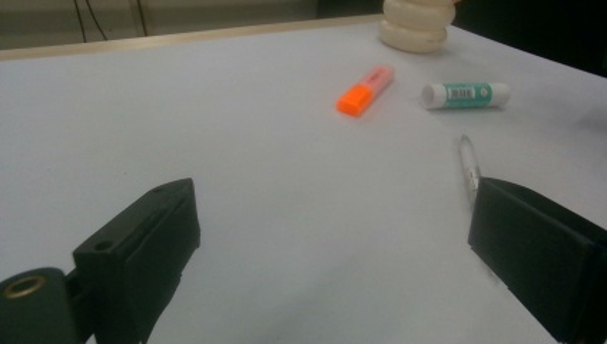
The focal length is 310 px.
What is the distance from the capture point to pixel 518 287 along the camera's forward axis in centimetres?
7.5

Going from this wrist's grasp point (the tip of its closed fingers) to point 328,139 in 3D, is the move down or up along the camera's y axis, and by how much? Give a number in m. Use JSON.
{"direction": "up", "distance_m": 0.035}

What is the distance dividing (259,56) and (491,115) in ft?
0.906

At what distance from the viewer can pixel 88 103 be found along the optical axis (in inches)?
10.68

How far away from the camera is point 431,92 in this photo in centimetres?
31.9

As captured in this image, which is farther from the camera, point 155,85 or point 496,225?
point 155,85

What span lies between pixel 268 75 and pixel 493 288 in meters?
0.289

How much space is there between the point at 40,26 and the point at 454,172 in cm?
148.8

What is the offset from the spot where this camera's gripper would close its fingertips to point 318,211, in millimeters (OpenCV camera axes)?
(0, 18, 91)

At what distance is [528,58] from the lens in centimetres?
49.4

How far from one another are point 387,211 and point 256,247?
0.091m

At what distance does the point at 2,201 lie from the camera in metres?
0.185

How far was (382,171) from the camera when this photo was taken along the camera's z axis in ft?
0.793

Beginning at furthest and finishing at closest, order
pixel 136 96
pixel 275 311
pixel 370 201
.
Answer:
pixel 136 96 > pixel 370 201 > pixel 275 311

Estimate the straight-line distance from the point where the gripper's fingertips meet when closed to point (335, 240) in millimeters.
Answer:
82

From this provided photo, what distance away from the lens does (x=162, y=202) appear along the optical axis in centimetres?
7.7

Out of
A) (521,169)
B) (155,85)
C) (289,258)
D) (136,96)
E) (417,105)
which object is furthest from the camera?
(417,105)

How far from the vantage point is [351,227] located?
197 mm

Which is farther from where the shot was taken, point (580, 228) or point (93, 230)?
point (93, 230)

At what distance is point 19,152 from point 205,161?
12.8 centimetres

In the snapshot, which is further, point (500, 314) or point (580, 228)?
point (500, 314)

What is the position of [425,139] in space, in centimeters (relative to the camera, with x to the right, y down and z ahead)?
(11.1, -3.0, 28.2)

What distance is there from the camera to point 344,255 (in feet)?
0.593

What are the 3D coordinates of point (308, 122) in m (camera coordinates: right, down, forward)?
(0.004, -0.045, 0.284)

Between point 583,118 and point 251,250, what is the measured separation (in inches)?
15.81

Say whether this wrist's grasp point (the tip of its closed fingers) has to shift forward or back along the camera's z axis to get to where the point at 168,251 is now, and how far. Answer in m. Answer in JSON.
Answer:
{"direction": "back", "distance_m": 0.039}

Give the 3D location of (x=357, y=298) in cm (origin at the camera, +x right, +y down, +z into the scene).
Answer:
(2.8, 6.6, 16.1)
